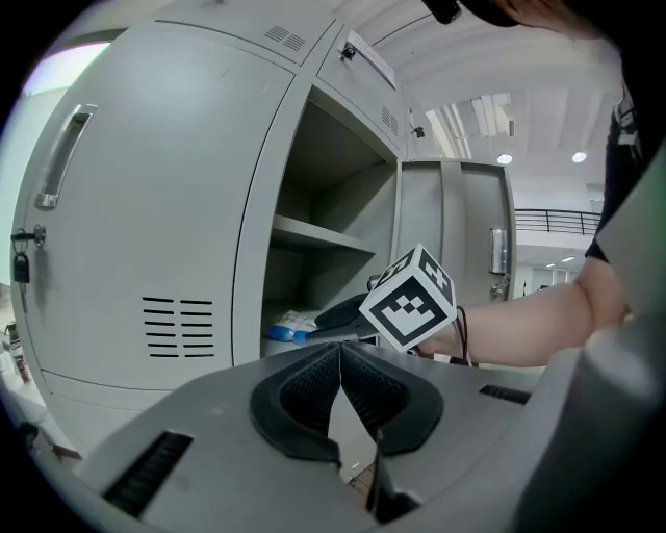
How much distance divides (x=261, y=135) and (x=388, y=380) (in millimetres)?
234

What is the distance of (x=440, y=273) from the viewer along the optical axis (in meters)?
0.147

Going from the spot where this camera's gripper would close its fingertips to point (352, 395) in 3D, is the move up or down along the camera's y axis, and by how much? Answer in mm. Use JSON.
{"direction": "down", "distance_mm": 34}

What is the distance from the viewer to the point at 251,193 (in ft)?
0.453

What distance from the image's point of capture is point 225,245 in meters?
0.128

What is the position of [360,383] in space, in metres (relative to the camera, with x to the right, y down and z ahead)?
(0.016, 0.072, 0.082)

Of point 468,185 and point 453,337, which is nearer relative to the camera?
point 453,337

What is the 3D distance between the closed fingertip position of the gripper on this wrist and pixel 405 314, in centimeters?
5.8

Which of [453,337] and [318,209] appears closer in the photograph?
[453,337]

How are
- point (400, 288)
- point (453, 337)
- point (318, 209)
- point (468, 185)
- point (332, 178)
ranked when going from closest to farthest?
point (400, 288) → point (453, 337) → point (468, 185) → point (332, 178) → point (318, 209)

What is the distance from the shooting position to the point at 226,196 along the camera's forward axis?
0.404 feet

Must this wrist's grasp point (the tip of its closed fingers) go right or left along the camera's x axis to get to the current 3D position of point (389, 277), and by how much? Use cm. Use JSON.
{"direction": "right", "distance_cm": 4.5}

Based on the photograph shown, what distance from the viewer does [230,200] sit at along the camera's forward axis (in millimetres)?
126

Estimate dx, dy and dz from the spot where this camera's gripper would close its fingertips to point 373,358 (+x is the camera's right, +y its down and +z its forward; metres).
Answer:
(0.014, 0.000, -0.029)

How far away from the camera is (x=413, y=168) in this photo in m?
0.307

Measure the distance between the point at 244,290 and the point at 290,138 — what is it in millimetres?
182

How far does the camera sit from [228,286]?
133mm

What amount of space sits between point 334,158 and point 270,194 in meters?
0.306

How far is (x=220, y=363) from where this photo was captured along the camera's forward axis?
12.7 centimetres

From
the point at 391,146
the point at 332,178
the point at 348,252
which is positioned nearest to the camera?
the point at 391,146

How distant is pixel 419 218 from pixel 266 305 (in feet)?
1.600

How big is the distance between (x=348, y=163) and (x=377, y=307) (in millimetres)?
402

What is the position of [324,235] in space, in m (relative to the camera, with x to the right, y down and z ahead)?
(-0.018, -0.052, 0.268)

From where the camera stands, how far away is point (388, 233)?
0.349 m

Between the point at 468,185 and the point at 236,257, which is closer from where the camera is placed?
the point at 236,257

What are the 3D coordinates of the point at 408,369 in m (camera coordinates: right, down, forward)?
(0.037, 0.052, 0.066)

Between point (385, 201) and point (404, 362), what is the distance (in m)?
0.367
